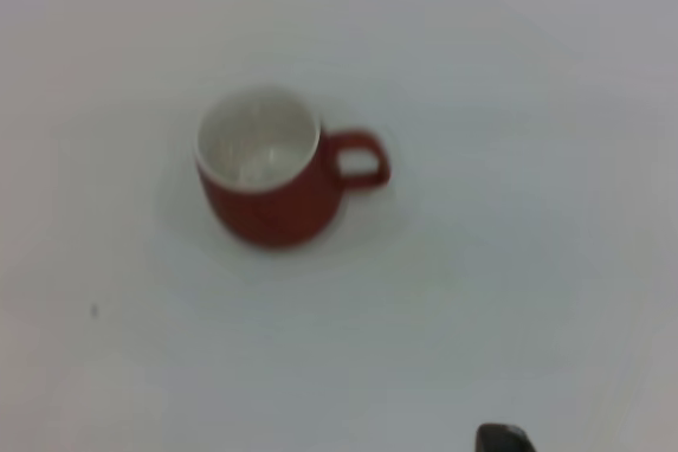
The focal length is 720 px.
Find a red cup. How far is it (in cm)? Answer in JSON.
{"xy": [290, 194], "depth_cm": 42.7}
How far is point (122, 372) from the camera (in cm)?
47.8
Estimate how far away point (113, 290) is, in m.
0.500
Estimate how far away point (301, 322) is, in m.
0.475
